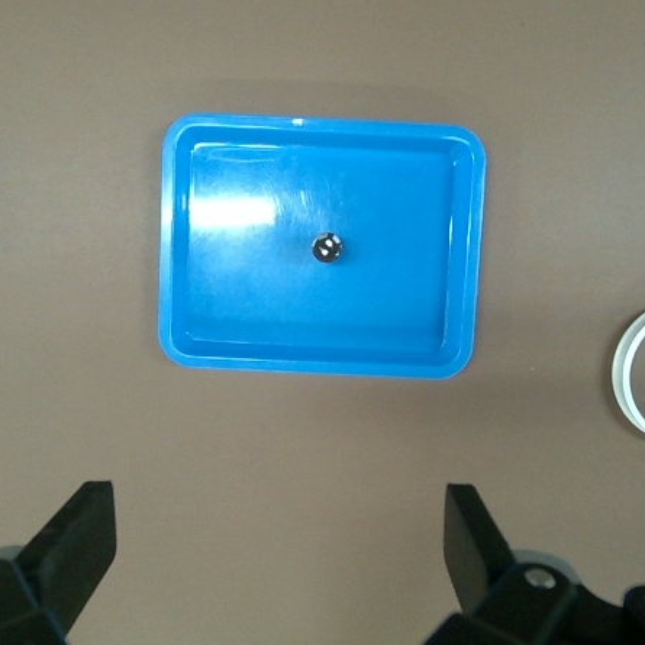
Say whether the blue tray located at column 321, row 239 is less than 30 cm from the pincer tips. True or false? False
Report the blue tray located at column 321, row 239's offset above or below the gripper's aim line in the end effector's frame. Up by 9.0 cm
